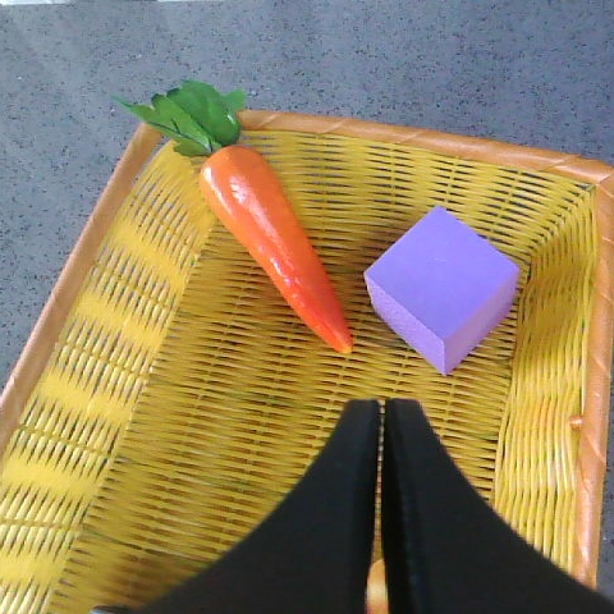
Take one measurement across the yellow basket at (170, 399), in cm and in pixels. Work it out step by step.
Real size ~ 29.6 cm
Edge pixels: (18, 362), (610, 362)
Size in pixels = 610 - 18 = 592 px
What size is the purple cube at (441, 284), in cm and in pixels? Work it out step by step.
Real size ~ 7.6 cm
Edge pixels: (398, 240), (489, 332)
Size in pixels = sqrt((489 - 398)**2 + (332 - 240)**2) = 129 px
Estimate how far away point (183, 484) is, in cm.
35.8
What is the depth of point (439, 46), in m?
0.496
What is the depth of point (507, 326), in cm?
38.7
